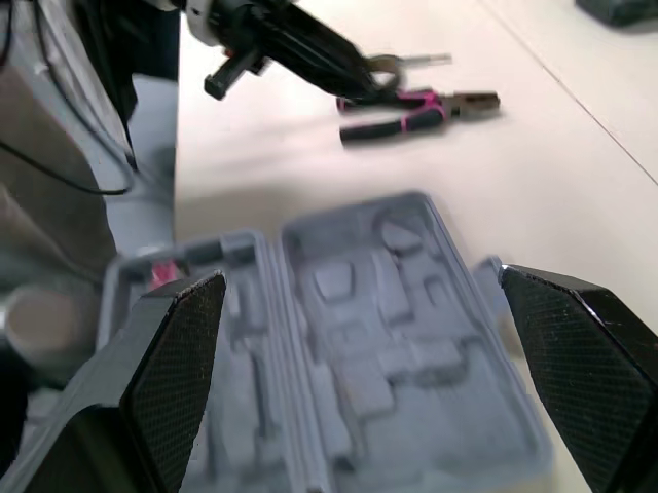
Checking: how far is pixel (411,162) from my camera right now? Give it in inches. 14.1 inches
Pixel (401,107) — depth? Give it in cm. 40.1 centimeters
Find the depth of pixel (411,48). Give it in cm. 46.4 centimeters
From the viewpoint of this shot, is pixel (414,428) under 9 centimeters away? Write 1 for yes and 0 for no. 0
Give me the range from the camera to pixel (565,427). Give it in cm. 7.7 centimeters
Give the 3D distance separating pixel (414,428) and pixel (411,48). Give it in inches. 16.2 inches
